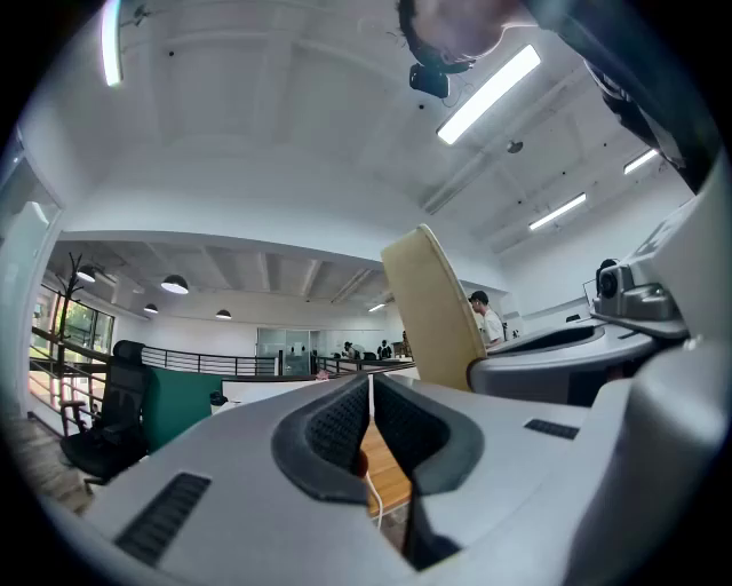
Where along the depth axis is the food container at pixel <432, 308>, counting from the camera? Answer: About 0.12 meters
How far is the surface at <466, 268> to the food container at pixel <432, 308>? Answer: About 3.28 meters
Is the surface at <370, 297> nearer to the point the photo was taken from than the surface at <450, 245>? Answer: Nope
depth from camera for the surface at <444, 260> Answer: About 0.12 meters
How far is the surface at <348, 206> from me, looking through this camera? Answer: About 1.96 meters
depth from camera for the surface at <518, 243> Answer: About 3.57 meters
